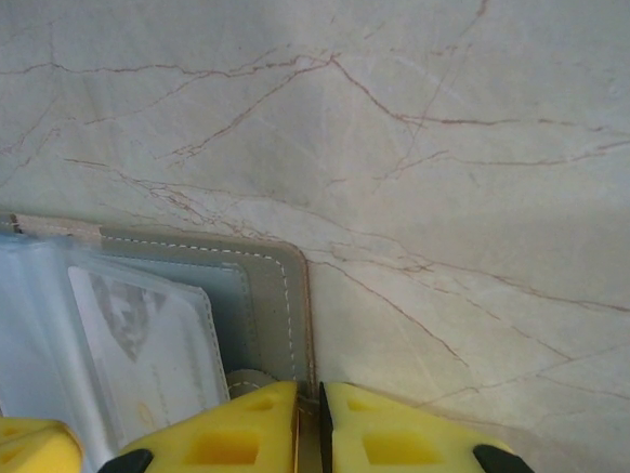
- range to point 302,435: 4 inches
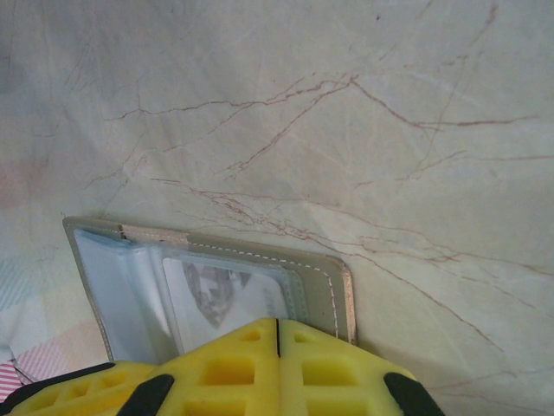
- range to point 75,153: 6 inches
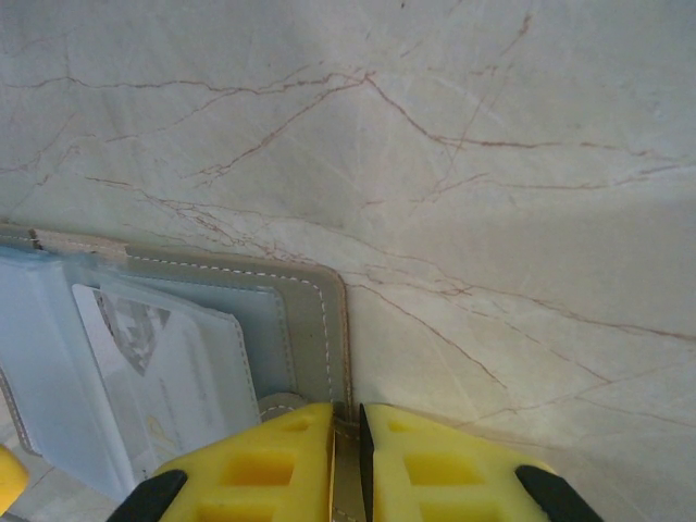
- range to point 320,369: 4 inches
